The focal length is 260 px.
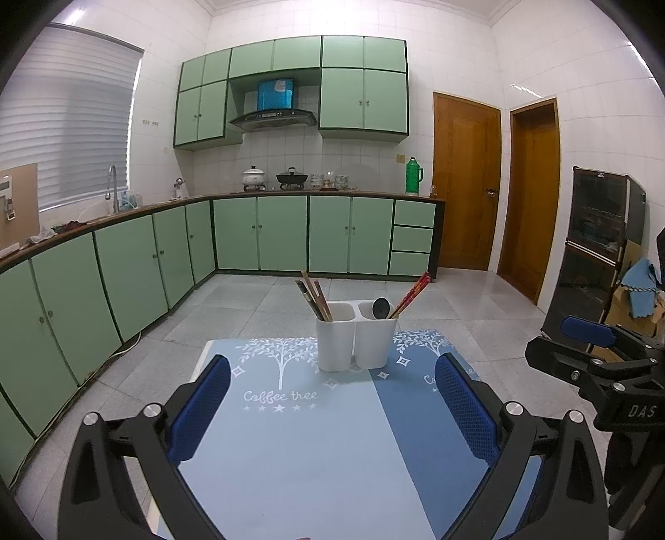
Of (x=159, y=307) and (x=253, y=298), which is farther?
(x=253, y=298)

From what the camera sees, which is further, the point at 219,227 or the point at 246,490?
the point at 219,227

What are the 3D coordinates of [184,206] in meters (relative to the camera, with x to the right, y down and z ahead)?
(-1.159, -0.587, 1.689)

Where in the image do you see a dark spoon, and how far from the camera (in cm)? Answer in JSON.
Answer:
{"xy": [380, 308], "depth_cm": 49.0}

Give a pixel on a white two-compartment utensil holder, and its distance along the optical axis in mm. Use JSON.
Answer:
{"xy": [353, 341], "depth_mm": 461}

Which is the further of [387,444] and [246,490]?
[387,444]

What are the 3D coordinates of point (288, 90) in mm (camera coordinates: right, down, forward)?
(-421, -1822, 1901)

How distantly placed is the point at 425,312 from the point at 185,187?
265.0 cm

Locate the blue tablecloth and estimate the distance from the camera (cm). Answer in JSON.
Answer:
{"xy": [316, 448], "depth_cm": 31.4}

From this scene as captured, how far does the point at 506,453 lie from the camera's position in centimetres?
4.9

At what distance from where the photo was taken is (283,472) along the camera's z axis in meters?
0.271

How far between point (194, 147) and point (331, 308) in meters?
2.733

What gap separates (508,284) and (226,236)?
2966 mm

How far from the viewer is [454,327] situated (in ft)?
5.122

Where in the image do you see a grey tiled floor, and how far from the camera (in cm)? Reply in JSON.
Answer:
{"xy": [249, 299], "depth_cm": 188.2}

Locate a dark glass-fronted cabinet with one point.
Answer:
(594, 249)

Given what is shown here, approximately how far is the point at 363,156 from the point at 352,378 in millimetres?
2440

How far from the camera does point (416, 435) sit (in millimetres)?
329

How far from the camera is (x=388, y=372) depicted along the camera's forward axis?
0.475m

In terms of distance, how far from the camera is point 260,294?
6.473ft

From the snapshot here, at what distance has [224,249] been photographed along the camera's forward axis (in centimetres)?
228.7

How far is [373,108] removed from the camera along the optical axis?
181.5 centimetres
